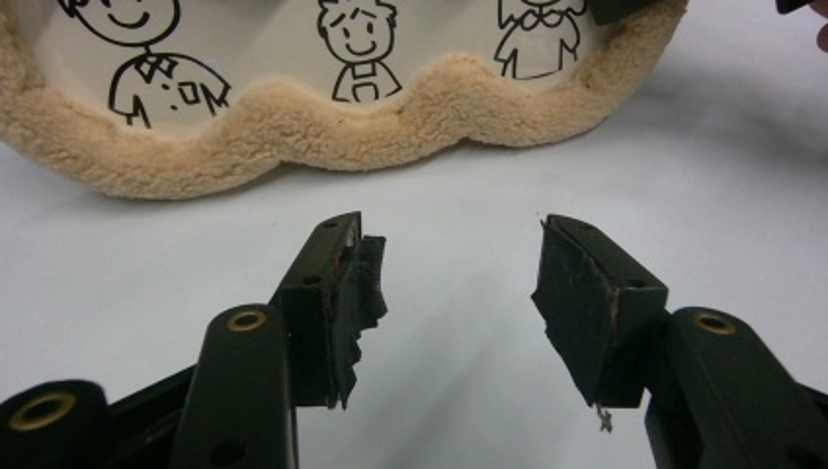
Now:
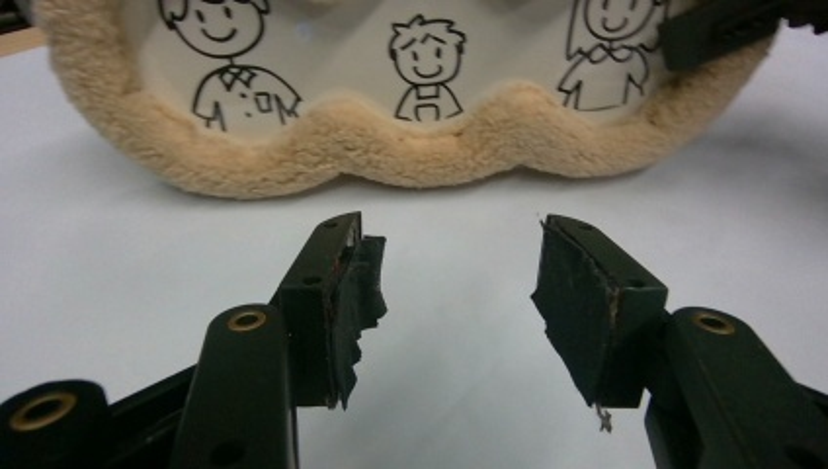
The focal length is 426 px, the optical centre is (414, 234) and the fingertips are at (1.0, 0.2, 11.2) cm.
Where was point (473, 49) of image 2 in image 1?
[405, 22]
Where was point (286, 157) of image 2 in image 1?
[219, 148]
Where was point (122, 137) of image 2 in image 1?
[26, 139]
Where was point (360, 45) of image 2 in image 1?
[287, 24]
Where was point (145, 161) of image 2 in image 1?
[58, 164]
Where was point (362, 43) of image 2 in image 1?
[288, 22]
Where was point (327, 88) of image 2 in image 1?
[256, 73]
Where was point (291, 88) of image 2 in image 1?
[218, 76]
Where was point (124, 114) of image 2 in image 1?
[26, 112]
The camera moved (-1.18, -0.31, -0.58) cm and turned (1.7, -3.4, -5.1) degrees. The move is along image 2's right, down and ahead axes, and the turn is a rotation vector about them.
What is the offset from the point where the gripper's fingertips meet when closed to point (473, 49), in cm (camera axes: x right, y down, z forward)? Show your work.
Match in image 1: (405, 22)
Lens distortion: small
With the camera's turn undone = (405, 22) rotated by (-1.7, 3.4, 5.1) degrees = (448, 38)
Parallax in x = 448 - 473 = -25 px
Pixels from centre = 448 - 414 = 34 px
Depth = (focal length × move right - pixels from centre × move ahead) / parallax = (426 × (-1.18) - 34 × (-0.58)) / (-25) = (-502.68 - (-19.72)) / (-25) = -482.96 / (-25) = 19.3 cm
Right of the camera = (x - centre x) × depth / focal length = (473 - 414) × 19.3 / 426 = 2.7 cm
Down from the camera = (y - centre y) × depth / focal length = (49 - 234) × 19.3 / 426 = -8.4 cm
Offset = (right, down, depth) - fingertips = (2.7, -8.4, 19.3) - (1.0, 0.2, 11.2) = (1.7, -8.6, 8.1) cm
Would closing now pinch that exact spot? no
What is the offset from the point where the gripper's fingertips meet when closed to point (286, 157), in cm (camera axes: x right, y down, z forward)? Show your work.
Match in image 1: (219, 148)
Lens distortion: small
With the camera's turn undone = (219, 148) rotated by (-1.7, 3.4, 5.1) degrees = (257, 148)
Parallax in x = 257 - 286 = -29 px
Pixels from centre = 257 - 414 = -157 px
Depth = (focal length × move right - pixels from centre × move ahead) / parallax = (426 × (-1.18) - (-157) × (-0.58)) / (-29) = (-502.68 - 91.06) / (-29) = -593.74 / (-29) = 20.5 cm
Right of the camera = (x - centre x) × depth / focal length = (286 - 414) × 20.5 / 426 = -6.2 cm
Down from the camera = (y - centre y) × depth / focal length = (157 - 234) × 20.5 / 426 = -3.7 cm
Offset = (right, down, depth) - fingertips = (-6.2, -3.7, 20.5) - (1.0, 0.2, 11.2) = (-7.2, -3.9, 9.3) cm
Would closing now pinch that exact spot? no
